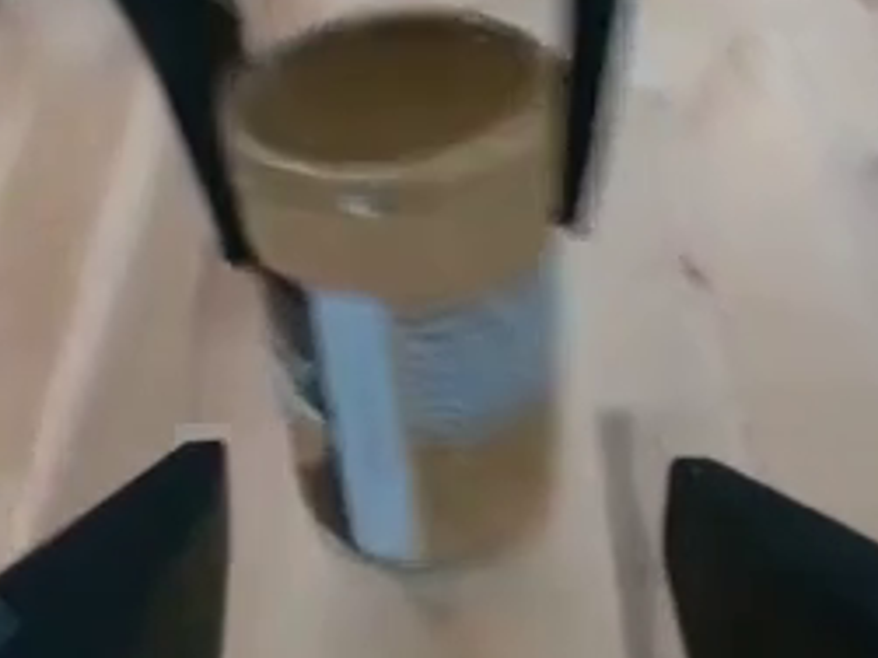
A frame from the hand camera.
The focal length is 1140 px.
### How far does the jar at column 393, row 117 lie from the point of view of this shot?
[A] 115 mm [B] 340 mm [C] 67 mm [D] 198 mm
[D]

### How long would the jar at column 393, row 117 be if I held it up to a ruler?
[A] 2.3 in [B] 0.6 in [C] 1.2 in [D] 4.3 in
[D]

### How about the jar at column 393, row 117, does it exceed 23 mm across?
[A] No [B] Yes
[B]

